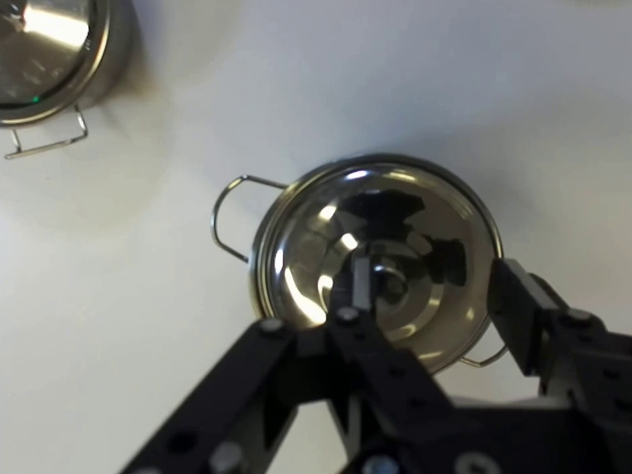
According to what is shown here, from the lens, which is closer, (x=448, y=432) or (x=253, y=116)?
(x=448, y=432)

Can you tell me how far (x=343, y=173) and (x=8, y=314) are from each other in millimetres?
212

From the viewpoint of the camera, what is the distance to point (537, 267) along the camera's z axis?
0.246m

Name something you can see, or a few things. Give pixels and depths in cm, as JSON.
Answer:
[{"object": "knob", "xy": [391, 287], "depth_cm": 16.8}]

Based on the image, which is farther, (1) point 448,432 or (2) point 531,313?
(2) point 531,313

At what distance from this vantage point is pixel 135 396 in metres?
0.279

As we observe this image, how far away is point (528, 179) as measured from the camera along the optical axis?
0.237m

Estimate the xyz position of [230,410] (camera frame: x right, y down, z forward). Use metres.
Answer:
(-0.016, 0.033, 0.094)

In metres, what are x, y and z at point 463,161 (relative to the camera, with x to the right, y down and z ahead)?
(0.073, -0.037, 0.238)

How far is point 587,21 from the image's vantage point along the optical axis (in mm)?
220

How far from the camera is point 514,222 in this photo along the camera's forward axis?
242 millimetres

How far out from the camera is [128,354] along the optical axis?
274 mm

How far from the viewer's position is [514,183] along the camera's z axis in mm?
238

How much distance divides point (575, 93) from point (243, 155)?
16.3cm

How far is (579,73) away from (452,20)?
0.216 feet

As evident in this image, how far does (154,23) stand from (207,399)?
19.9 cm

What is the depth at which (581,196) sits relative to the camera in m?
0.236

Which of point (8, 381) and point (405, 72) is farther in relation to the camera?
point (8, 381)
